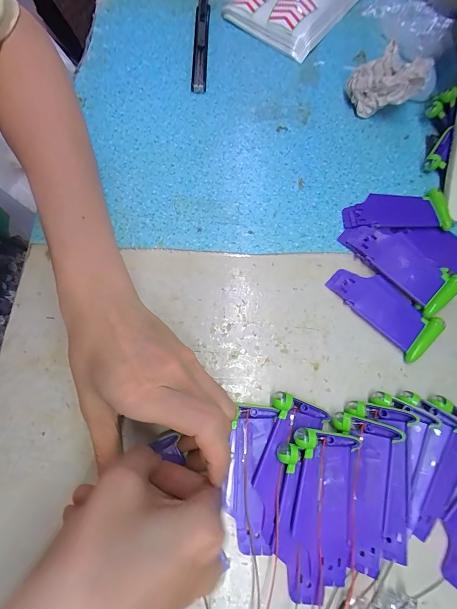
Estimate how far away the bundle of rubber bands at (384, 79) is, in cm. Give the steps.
Edge pixels: (357, 116), (431, 58)
Actual size ≈ 8.9 cm
Size in pixels = sqrt((431 - 357)^2 + (116 - 58)^2) = 94 px
Focal length ≈ 310 px
Depth = focal length * actual size / size in pixels = 310 * 8.9 / 94 = 29.4 cm
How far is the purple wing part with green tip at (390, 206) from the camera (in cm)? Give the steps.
Edge pixels: (341, 212), (449, 214)
Actual size ≈ 9.7 cm
Size in pixels = sqrt((449 - 341)^2 + (214 - 212)^2) = 108 px
Depth = focal length * actual size / size in pixels = 310 * 9.7 / 108 = 27.8 cm
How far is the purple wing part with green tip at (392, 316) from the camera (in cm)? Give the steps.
Edge pixels: (337, 270), (424, 352)
Actual size ≈ 9.8 cm
Size in pixels = sqrt((424 - 337)^2 + (352 - 270)^2) = 120 px
Depth = focal length * actual size / size in pixels = 310 * 9.8 / 120 = 25.3 cm
